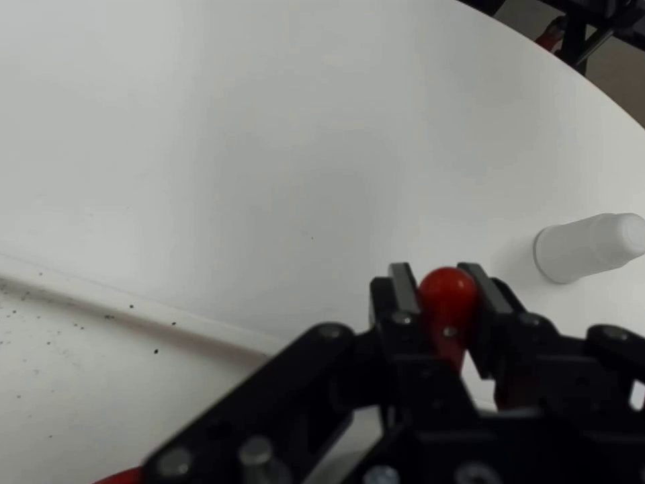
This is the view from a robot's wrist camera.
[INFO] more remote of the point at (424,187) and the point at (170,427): the point at (424,187)
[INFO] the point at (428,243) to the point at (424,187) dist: 4.2 cm
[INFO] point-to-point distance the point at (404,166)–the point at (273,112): 10.4 cm
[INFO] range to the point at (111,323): 30.3 cm
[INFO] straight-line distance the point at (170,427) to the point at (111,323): 7.2 cm
